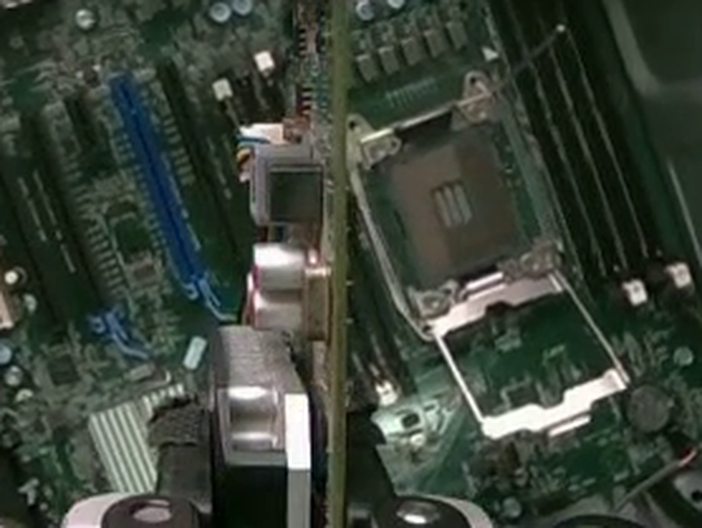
**Of the two, the spot at (49, 74) and the spot at (327, 317), which one is farther back?**
The spot at (49, 74)

**Of the two, the spot at (294, 382) and the spot at (203, 301), which one is farther back?**
The spot at (203, 301)

**depth of the spot at (127, 392)**
About 42.9 cm

